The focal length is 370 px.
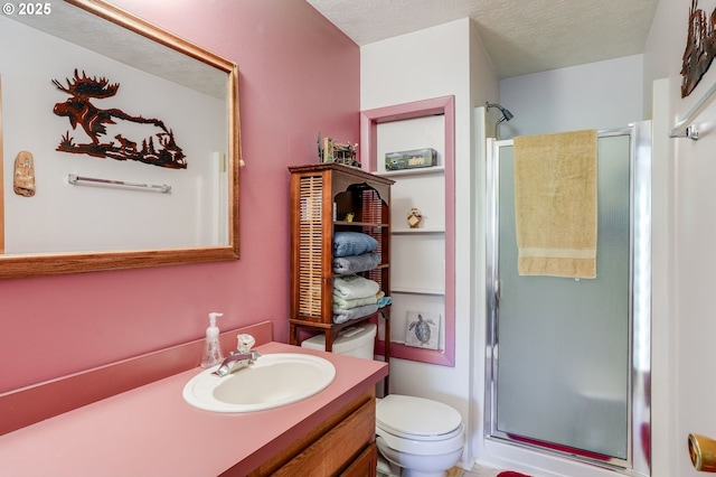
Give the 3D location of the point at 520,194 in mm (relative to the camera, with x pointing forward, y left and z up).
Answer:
(2076, -917, 249)

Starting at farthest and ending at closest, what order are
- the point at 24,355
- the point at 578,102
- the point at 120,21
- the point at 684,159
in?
the point at 578,102, the point at 684,159, the point at 120,21, the point at 24,355

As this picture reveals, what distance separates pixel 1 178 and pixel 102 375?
0.55m

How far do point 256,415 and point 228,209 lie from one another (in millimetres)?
784

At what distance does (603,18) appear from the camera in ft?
6.66

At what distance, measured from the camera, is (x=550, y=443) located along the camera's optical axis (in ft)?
6.62

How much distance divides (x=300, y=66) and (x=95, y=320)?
4.60ft

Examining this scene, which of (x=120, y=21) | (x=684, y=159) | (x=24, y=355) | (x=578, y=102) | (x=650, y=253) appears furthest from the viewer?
(x=578, y=102)

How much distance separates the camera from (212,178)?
1.35 m

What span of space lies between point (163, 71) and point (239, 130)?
324 millimetres

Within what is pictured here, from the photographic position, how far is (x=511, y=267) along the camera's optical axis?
2.12m

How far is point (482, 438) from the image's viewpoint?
214cm

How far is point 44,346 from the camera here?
0.93 metres

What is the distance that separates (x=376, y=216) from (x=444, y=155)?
0.54 meters

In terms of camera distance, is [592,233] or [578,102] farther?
[578,102]

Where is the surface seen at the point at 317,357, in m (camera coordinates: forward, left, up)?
(1.31, 0.15, -0.42)

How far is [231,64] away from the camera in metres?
1.42

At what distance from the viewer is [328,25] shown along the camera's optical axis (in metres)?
2.04

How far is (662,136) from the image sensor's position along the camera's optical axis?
69.4 inches

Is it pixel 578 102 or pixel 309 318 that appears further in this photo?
pixel 578 102

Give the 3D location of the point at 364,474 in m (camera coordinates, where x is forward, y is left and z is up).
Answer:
(1.15, -0.02, -0.73)

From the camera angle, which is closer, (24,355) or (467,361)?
(24,355)

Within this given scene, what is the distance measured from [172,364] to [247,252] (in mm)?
493
